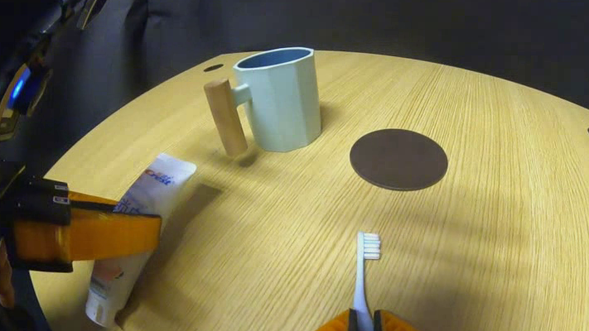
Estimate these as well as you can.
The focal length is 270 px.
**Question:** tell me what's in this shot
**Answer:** a light blue mug with a wooden handle, a dark round coaster, a white toothbrush and a white tube held by an orange gripper are seen at a wooden table.

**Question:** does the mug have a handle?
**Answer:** yes, it does

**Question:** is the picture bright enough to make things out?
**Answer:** yes, the table area is well lit, though the background is quite dark.

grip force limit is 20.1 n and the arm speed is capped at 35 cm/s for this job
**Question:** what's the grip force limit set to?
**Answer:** the grip force limit is 20.1 n.

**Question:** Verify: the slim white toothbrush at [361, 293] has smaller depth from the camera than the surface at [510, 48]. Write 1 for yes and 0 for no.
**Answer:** 1

